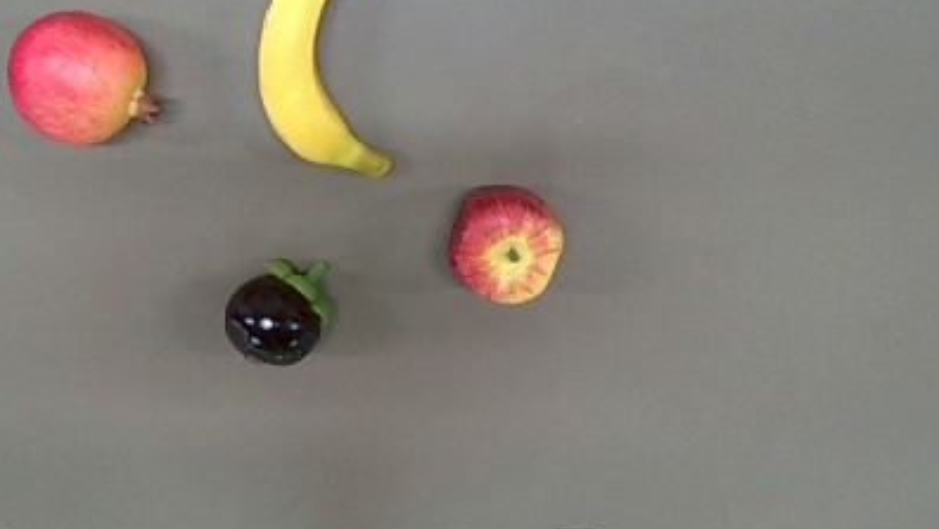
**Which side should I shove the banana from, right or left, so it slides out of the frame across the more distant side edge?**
left

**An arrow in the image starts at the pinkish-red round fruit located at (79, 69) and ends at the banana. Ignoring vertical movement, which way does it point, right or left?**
right

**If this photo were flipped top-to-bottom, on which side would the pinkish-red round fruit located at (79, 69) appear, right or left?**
left

